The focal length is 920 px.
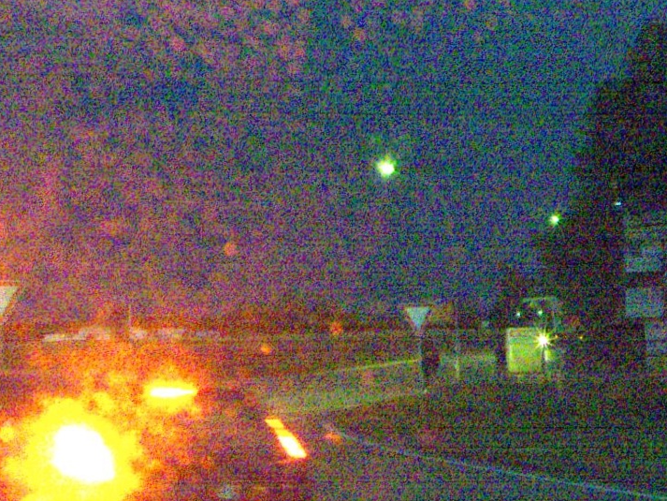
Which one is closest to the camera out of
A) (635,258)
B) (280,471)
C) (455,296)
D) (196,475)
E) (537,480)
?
(196,475)

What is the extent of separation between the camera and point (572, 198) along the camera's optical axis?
2781 cm

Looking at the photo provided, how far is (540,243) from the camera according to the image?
2933 cm

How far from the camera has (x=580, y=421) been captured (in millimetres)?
19208

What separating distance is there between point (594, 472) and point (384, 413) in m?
11.5

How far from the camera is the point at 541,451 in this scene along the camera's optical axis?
1379 cm

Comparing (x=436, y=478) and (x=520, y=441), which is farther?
(x=520, y=441)

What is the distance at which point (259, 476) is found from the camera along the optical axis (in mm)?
4481

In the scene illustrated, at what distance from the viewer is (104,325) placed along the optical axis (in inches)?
1805

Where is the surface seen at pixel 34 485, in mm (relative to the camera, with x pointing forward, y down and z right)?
(4109, 970, -1250)

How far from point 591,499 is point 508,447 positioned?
16.2ft

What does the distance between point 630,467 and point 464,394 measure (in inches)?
529

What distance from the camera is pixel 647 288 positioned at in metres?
26.2

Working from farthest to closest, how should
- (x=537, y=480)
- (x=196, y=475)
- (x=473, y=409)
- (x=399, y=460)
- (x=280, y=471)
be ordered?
(x=473, y=409) → (x=399, y=460) → (x=537, y=480) → (x=280, y=471) → (x=196, y=475)

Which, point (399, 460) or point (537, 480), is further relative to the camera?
point (399, 460)

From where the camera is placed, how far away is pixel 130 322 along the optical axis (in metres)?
44.9

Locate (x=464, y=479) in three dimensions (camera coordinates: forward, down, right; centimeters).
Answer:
(1168, 286, 169)

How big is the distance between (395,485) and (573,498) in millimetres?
2406

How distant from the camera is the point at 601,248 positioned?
1088 inches

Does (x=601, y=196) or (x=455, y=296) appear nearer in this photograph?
(x=601, y=196)

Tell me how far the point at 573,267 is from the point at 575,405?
362 inches

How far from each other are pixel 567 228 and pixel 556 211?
1104 millimetres

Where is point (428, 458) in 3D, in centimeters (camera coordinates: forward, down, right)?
(1452, 319, 153)
